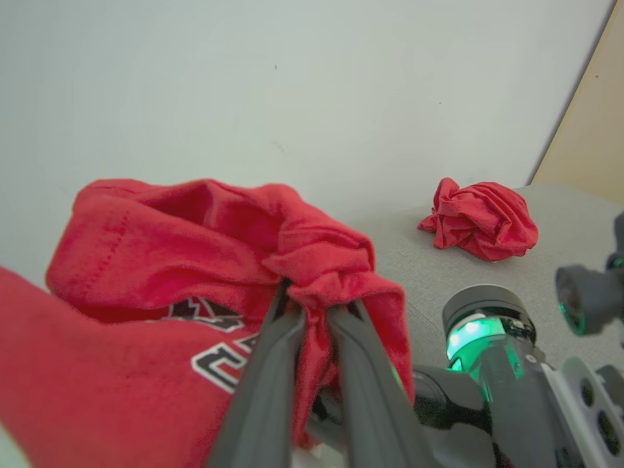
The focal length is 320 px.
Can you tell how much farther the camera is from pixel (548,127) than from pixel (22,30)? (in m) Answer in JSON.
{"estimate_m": 0.983}

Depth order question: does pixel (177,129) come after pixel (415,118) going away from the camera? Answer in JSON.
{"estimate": false}

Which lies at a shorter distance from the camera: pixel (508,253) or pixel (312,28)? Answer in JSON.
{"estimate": "pixel (508,253)"}

